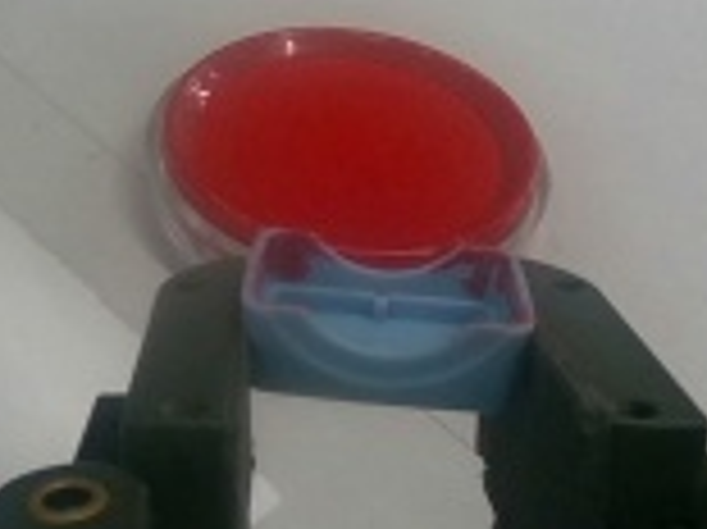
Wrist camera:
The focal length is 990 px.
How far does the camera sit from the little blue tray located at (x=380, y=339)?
79 mm, roughly.
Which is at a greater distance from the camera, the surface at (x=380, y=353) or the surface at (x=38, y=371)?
The surface at (x=38, y=371) is farther.
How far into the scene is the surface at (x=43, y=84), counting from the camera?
The surface at (x=43, y=84) sits about 221 mm away.
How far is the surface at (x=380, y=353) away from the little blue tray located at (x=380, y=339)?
Roughly 1 mm in a straight line.
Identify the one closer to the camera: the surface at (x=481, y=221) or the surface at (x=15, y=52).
The surface at (x=481, y=221) is the nearer one.
